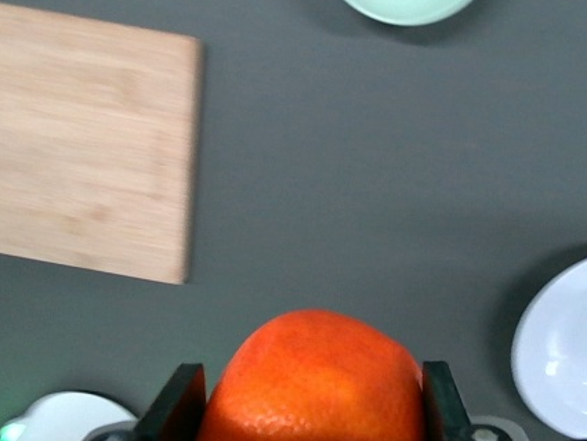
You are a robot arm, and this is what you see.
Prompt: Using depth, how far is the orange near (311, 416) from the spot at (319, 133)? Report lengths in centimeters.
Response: around 38.1 cm

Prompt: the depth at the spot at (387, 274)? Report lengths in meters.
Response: around 0.525 m

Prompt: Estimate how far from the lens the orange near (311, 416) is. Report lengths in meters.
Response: around 0.128 m

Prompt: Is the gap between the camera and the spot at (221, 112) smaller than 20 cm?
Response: no

